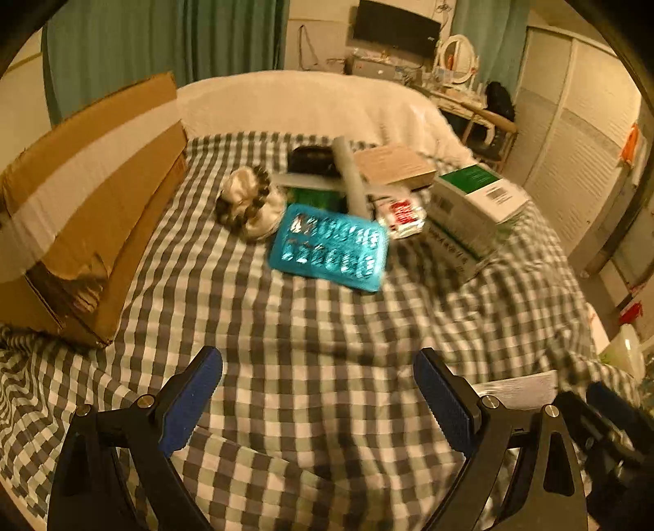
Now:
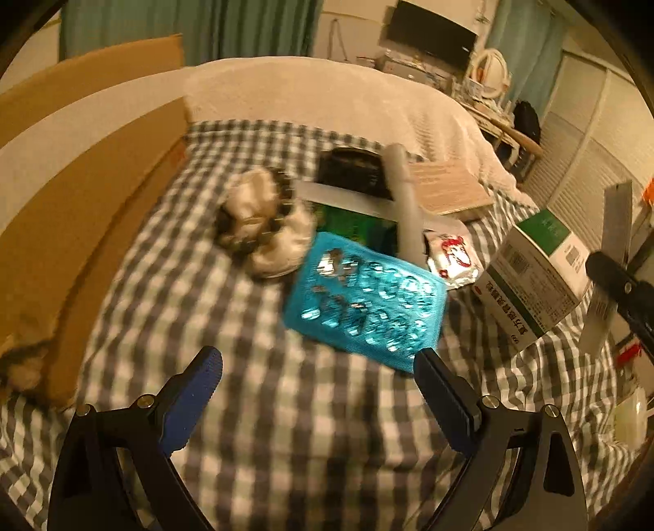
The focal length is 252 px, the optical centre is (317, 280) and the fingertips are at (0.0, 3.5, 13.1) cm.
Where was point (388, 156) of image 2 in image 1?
[334, 146]
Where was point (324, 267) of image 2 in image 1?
[294, 227]
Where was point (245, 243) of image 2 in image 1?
[238, 219]
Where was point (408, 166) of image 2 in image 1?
[353, 152]
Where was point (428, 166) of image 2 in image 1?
[377, 150]
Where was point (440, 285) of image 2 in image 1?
[382, 230]
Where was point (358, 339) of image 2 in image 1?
[322, 269]
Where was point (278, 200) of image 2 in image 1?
[258, 186]
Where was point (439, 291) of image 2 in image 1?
[382, 234]
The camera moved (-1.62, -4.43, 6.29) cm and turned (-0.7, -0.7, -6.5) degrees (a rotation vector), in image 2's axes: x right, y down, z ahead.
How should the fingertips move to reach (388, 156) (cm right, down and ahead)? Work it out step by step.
Match in image 1: (334, 146)
Lens distortion: too large to triangulate
Depth by eye ≈ 17.1 cm
Right of the camera ≈ 5.4 cm
Down from the camera ≈ -9.5 cm
From the fingertips = (right, down, depth) - fingertips = (5.4, -9.5, 17.1) - (0.0, 3.5, 13.1) = (5.4, -13.0, 4.0) cm
Between the fingers? no
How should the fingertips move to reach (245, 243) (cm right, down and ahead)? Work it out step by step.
Match in image 1: (238, 219)
Lens distortion: too large to triangulate
Depth by eye ≈ 16.2 cm
Right of the camera ≈ -4.8 cm
Down from the camera ≈ -2.4 cm
From the fingertips = (right, down, depth) - fingertips = (-4.8, -2.4, 16.2) - (0.0, 3.5, 13.1) = (-4.8, -5.9, 3.1) cm
Between the fingers? no
